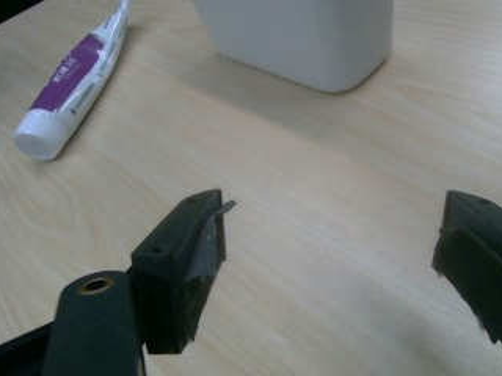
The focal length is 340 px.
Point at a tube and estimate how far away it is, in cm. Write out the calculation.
Position in the image: (65, 101)
Opposite edges: (60, 65), (99, 91)
Size in pixels = √((99 − 60)² + (91 − 65)²) = 47 px
Actual size ≈ 3.5 cm
Depth = focal length × actual size / size in pixels = 340 × 3.5 / 47 = 25.3 cm
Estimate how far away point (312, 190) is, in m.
0.184
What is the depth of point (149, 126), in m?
0.246
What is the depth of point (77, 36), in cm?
36.4
